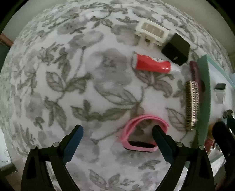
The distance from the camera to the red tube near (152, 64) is 101 millimetres.
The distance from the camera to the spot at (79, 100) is 120 millimetres.
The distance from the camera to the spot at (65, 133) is 116 millimetres.
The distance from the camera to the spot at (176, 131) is 116 millimetres.
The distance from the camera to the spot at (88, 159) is 113 millimetres.
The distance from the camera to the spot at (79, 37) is 128 millimetres.
